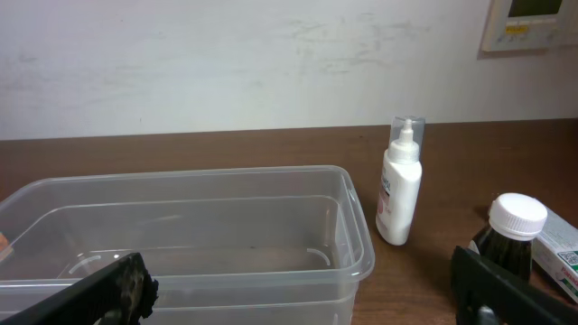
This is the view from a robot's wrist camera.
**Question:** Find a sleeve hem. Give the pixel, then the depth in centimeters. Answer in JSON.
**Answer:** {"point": null, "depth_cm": null}

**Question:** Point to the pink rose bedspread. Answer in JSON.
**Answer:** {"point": null}

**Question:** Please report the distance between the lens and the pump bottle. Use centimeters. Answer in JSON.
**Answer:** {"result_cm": 29.0}

